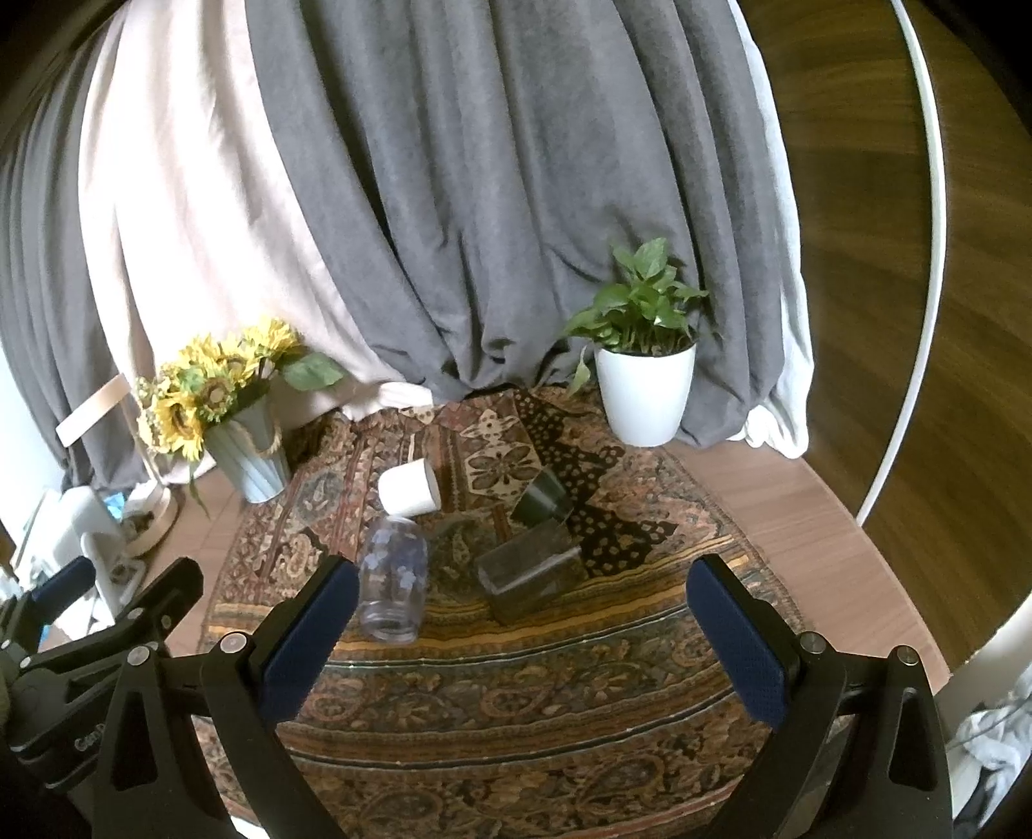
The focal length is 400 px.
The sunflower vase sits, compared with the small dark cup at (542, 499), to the left in the photo.
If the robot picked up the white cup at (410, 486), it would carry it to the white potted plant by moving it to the right in the frame.
